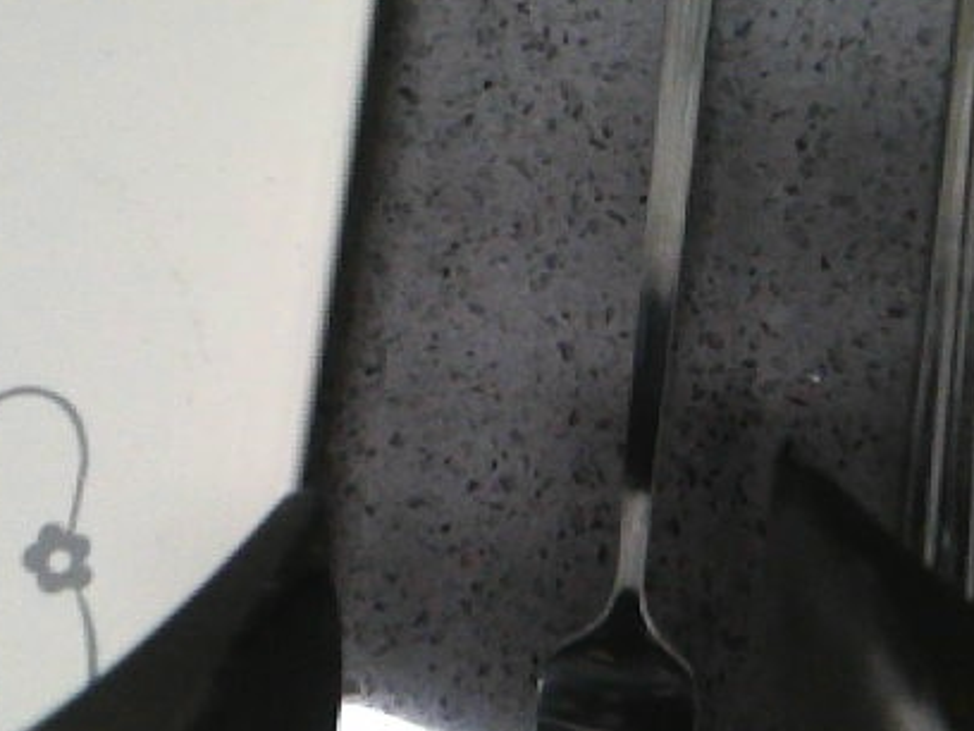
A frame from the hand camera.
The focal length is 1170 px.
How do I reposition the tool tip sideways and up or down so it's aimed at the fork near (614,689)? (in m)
Jog 0.009 m right and 0.053 m down.
